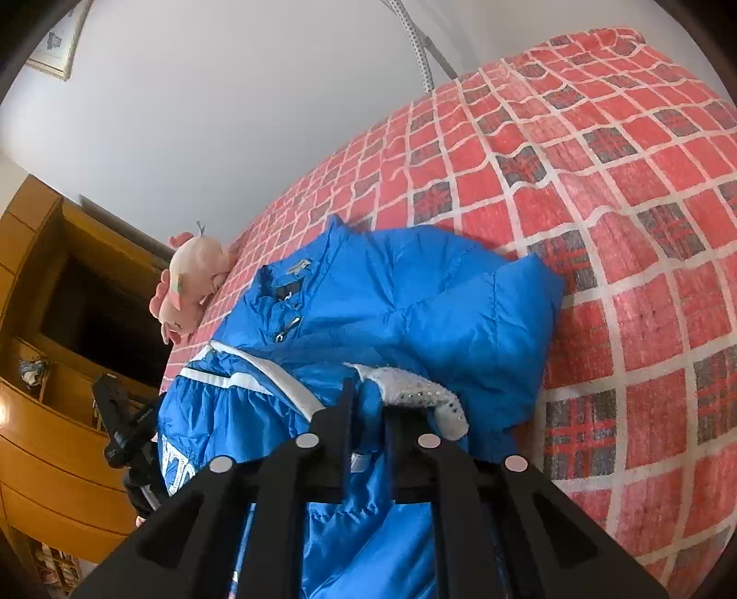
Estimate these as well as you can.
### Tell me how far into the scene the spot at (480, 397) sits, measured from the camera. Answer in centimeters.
Looks like 11.3 centimeters.

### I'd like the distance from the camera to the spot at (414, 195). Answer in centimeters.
The camera is 26.5 centimeters from the spot at (414, 195).

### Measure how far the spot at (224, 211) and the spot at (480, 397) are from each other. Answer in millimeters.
Somewhere around 1437 millimeters.

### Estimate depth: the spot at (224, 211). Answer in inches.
I'd say 47.5 inches.

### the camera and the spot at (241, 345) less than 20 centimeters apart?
No.

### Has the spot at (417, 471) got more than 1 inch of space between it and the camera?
Yes.

